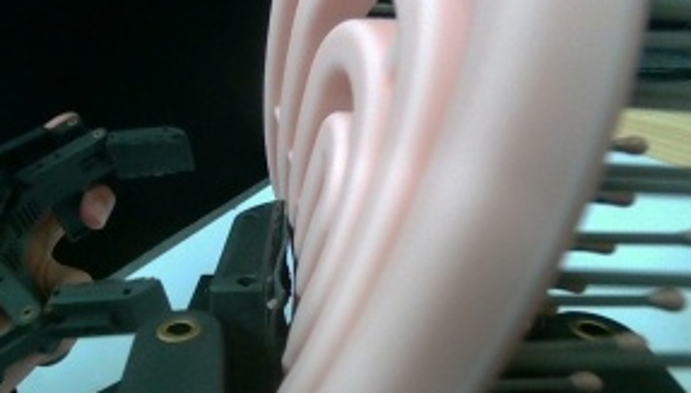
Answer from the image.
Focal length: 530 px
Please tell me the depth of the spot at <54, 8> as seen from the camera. Close to 72.1 cm.
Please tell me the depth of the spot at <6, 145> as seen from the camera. Close to 24.4 cm.
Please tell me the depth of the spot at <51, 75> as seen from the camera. Close to 74.7 cm.
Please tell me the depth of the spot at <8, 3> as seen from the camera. Close to 69.1 cm.
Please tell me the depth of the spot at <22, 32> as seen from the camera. Close to 71.1 cm.
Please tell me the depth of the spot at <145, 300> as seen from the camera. Close to 18.8 cm.
